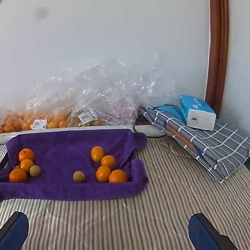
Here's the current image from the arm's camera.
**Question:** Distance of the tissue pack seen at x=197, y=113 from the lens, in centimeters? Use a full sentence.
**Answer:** The depth of the tissue pack seen at x=197, y=113 is 51.5 centimeters.

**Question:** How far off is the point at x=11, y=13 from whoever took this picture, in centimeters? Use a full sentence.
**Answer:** The camera is separated from the point at x=11, y=13 by 49.0 centimeters.

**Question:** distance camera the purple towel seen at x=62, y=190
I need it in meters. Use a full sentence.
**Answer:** Seen from the camera, the purple towel seen at x=62, y=190 lies at a depth of 0.331 meters.

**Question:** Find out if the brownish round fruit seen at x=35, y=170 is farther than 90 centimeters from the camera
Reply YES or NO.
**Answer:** NO

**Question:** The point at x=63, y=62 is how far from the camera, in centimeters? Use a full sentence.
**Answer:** The camera is separated from the point at x=63, y=62 by 60.4 centimeters.

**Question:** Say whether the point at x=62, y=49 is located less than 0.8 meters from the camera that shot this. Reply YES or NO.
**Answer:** YES

